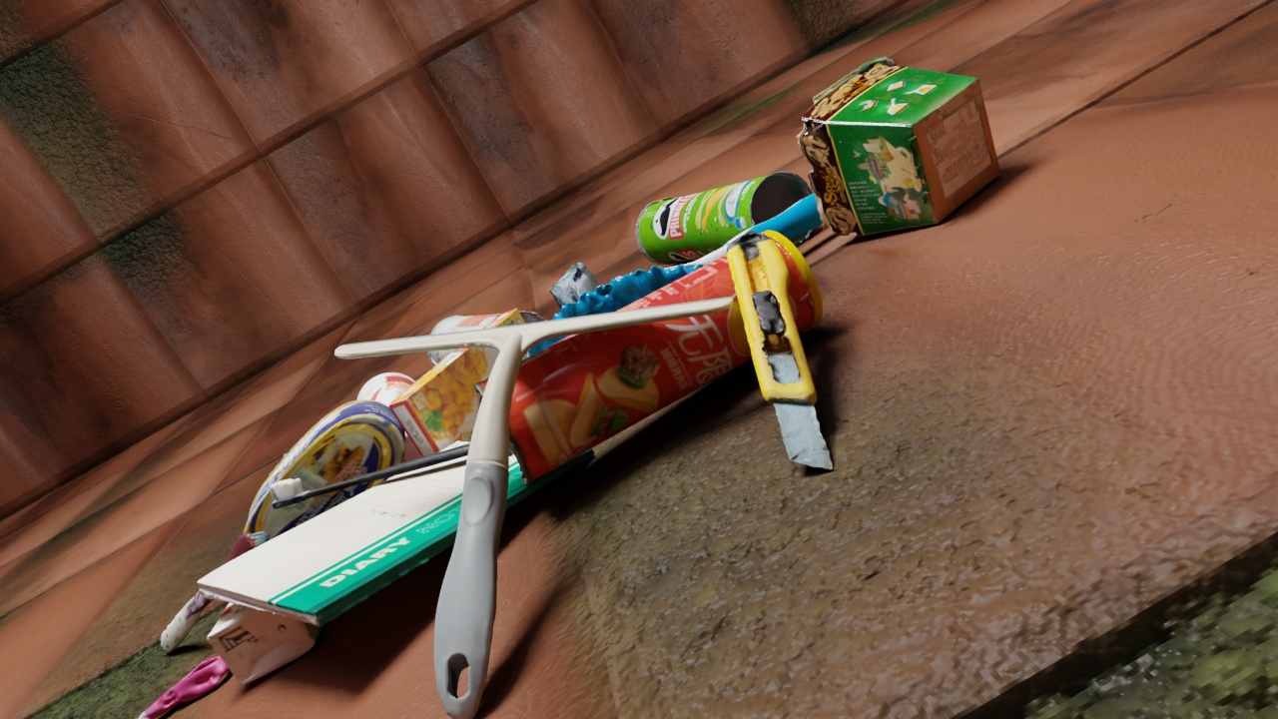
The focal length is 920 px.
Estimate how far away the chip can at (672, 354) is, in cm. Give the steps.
Opposite edges: (512, 396), (815, 396)
Physical span across the view ~ 18.9 cm
Apparent span = 815 - 512 = 303 px
Depth = focal length * physical span / apparent span = 920 * 18.9 / 303 = 57.4 cm
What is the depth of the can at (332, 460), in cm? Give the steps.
Opposite edges: (244, 530), (395, 415)
Physical span across the view ~ 14.5 cm
Apparent span = sqrt((395 - 244)**2 + (530 - 415)**2) = 190 px
Depth = focal length * physical span / apparent span = 920 * 14.5 / 190 = 70.2 cm
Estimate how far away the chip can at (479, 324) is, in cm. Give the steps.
Opposite edges: (431, 329), (543, 319)
Physical span across the view ~ 11.4 cm
Apparent span = sqrt((543 - 431)**2 + (329 - 319)**2) = 112 px
Depth = focal length * physical span / apparent span = 920 * 11.4 / 112 = 93.6 cm
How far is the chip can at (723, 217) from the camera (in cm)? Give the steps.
Opposite edges: (634, 232), (811, 192)
Physical span across the view ~ 17.8 cm
Apparent span = sqrt((811 - 634)**2 + (232 - 192)**2) = 181 px
Depth = focal length * physical span / apparent span = 920 * 17.8 / 181 = 90.5 cm
